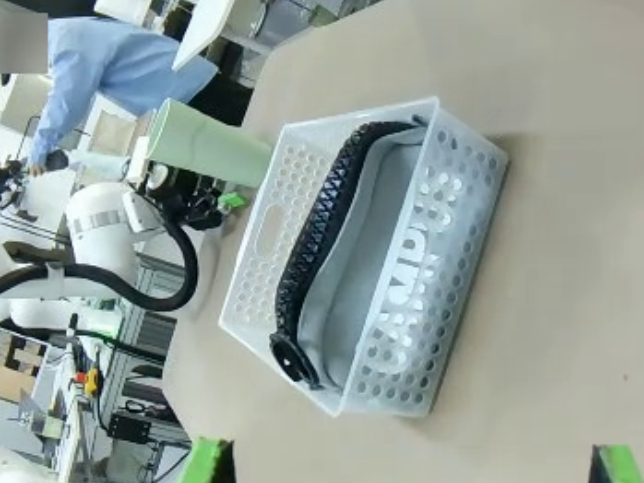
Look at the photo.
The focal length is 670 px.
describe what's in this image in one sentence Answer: A long black textured object and a curved grey piece sit in a translucent white perforated basket on a beige table, with robot equipment and a person in a light blue top in the background.
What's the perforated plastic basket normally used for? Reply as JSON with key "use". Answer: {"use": "holding and organizing small items"}
Is the separation between the point at (397, 257) and the camera under 64 cm? Reply YES or NO. Answer: YES
Does the basket at (414, 349) appear deeper in the image than the spot at pixel (486, 47)? Reply YES or NO. Answer: NO
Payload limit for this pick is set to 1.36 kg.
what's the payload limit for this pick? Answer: 1.36 kg
Estimate the camera's range to the spot at pixel (419, 286). Reply in plain English. Answer: Looks like 41.4 cm.
